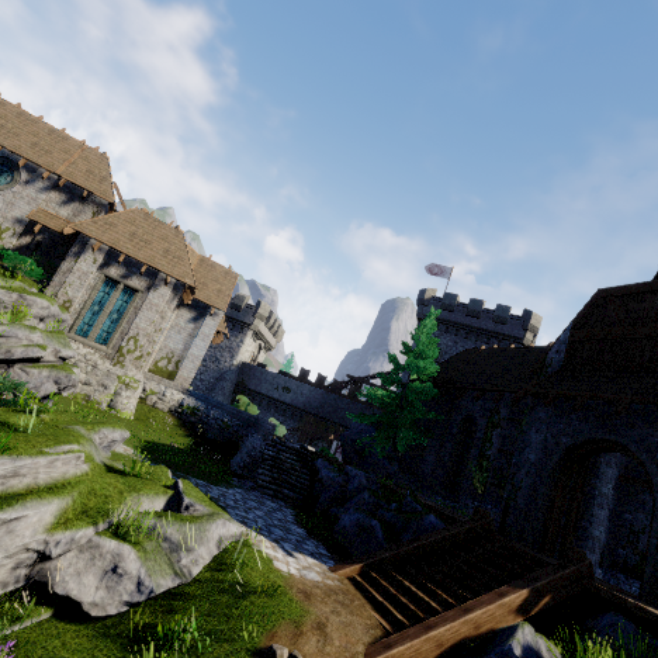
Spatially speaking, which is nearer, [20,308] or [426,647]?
[426,647]

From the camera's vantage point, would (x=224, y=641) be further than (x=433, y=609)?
No

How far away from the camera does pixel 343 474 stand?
57.5 ft

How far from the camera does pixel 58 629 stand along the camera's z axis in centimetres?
773

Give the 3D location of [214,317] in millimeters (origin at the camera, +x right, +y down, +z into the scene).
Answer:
(-7439, -827, 29396)

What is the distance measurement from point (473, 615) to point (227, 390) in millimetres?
42281

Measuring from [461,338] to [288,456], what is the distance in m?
27.9

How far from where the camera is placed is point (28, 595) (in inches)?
322

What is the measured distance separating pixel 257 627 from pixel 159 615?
1759mm

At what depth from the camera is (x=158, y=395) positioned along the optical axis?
25821 millimetres

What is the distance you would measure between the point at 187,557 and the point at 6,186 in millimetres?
25703

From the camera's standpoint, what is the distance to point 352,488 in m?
16.5

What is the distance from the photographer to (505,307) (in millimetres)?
42509

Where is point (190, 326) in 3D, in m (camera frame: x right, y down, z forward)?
(-8.84, -0.19, 28.97)

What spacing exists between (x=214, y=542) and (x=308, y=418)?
34535 mm

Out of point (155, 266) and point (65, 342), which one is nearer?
point (65, 342)

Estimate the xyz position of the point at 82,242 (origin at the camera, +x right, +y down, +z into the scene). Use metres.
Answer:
(-13.16, -4.65, 24.05)

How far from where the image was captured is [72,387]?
17.9m

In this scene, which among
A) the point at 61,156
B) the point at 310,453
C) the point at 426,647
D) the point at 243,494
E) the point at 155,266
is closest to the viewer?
the point at 426,647

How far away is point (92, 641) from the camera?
763cm

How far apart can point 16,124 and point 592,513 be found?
114ft

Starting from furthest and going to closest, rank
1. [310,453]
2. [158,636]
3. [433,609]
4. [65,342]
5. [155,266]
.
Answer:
[155,266] → [310,453] → [65,342] → [433,609] → [158,636]

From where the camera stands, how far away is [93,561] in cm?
826
